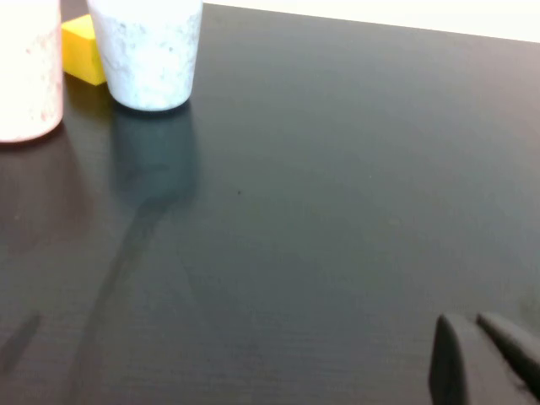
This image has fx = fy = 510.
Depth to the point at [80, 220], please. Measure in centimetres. approximately 28 centimetres
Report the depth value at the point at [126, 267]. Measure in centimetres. approximately 26 centimetres
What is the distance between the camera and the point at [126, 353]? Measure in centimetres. approximately 23 centimetres
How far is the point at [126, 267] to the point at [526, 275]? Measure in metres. approximately 0.22 metres
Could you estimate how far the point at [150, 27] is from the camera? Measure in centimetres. approximately 34 centimetres
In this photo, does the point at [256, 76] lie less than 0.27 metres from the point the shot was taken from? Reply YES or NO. NO
